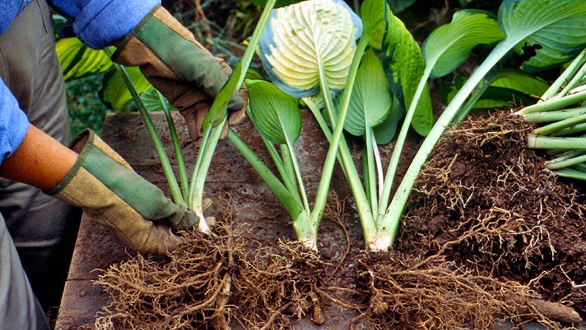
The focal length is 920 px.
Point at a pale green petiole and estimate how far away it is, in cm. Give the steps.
Location: (428, 146)
Opposite edges: (371, 248), (505, 39)
Apparent span = √((505 - 371)² + (248 - 39)²) = 248 px
Actual span ≈ 38.4 cm
Depth = focal length × actual span / apparent span = 920 × 38.4 / 248 = 142.5 cm
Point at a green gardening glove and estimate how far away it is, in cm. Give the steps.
Location: (121, 198)
Opposite edges: (72, 148), (179, 242)
Apparent span = √((179 - 72)² + (242 - 148)²) = 142 px
Actual span ≈ 19.3 cm
Depth = focal length × actual span / apparent span = 920 × 19.3 / 142 = 125.0 cm
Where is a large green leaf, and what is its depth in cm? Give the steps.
Location: (405, 72)
Opposite edges: (381, 6), (424, 133)
Apparent span = √((424 - 381)² + (133 - 6)²) = 134 px
Actual span ≈ 21.5 cm
Depth = focal length × actual span / apparent span = 920 × 21.5 / 134 = 147.6 cm
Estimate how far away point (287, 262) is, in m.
1.30
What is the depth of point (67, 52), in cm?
153.1
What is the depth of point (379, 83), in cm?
150.4
